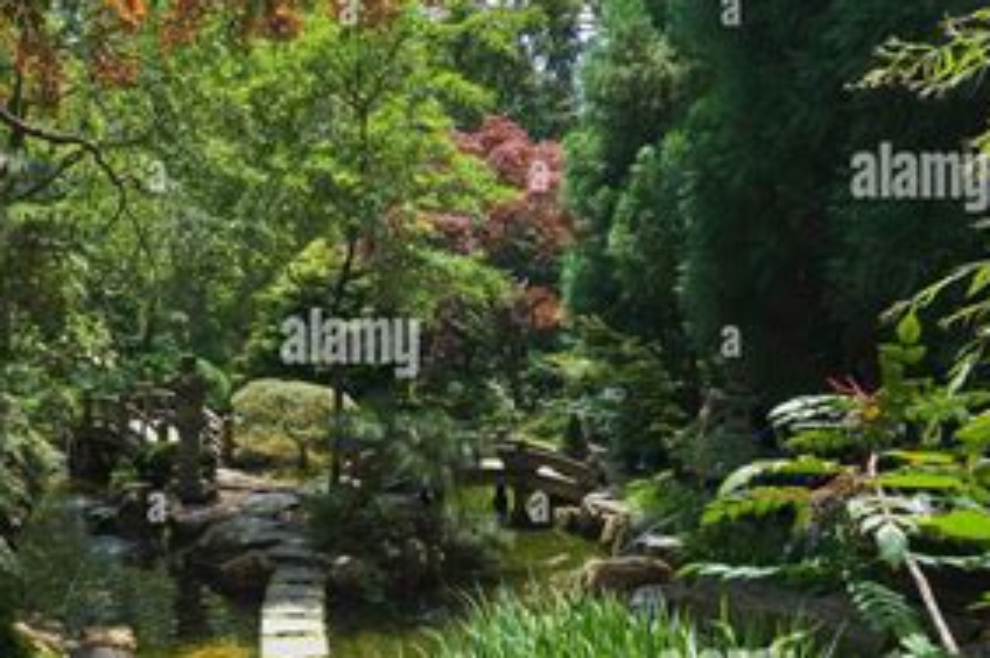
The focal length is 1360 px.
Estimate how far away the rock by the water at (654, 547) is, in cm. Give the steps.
Endpoints: (629, 540), (683, 556)
Actual span ≈ 39.9 cm
Span in the image = √((683 − 629)² + (556 − 540)²) = 56 px
Distance from the camera = focal length × actual span ÷ span in the image = 1360 × 39.9 ÷ 56 = 969.0 cm
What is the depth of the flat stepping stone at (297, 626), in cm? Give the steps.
Endpoints: (260, 627), (325, 625)
Actual span ≈ 38.7 cm
Span in the image = √((325 − 260)² + (627 − 625)²) = 65 px
Distance from the camera = focal length × actual span ÷ span in the image = 1360 × 38.7 ÷ 65 = 809.7 cm
